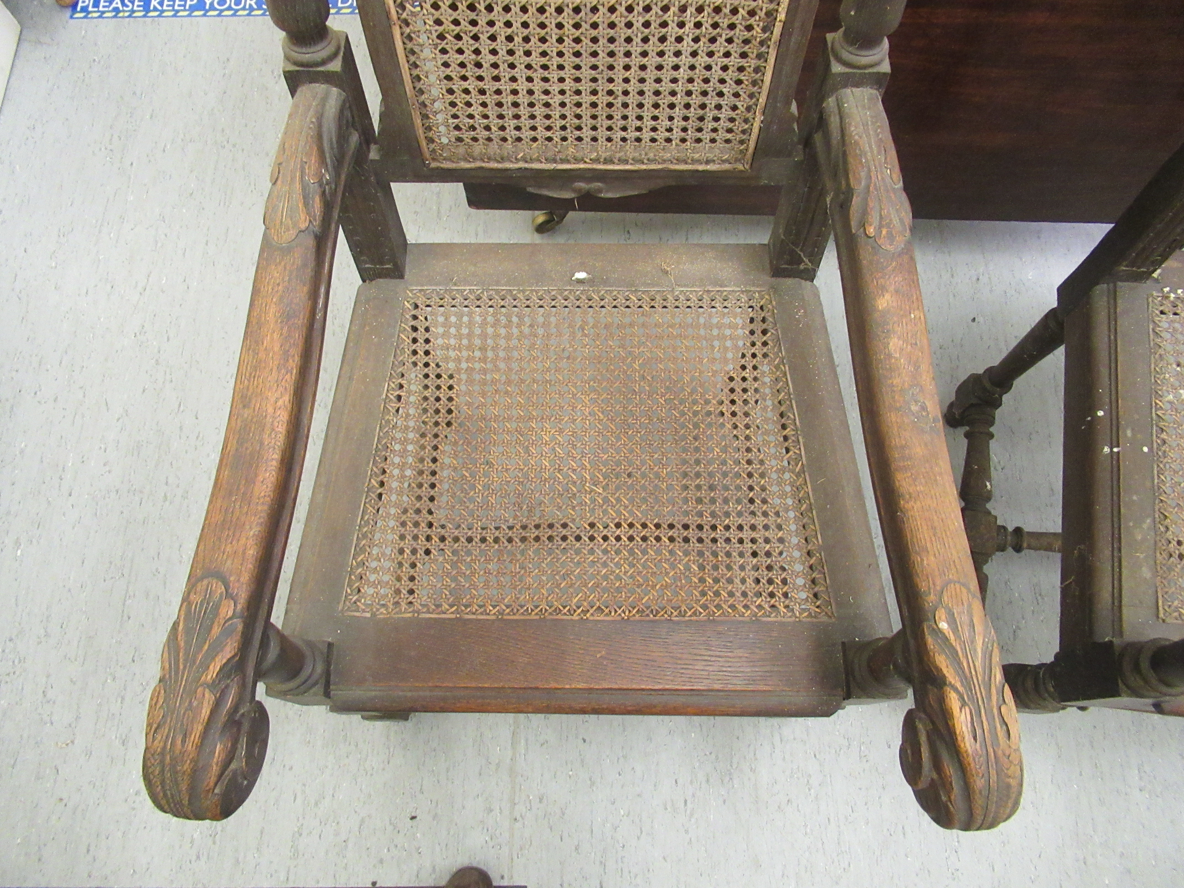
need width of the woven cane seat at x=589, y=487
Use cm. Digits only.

50.0

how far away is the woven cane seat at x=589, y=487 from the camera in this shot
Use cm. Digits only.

88.3

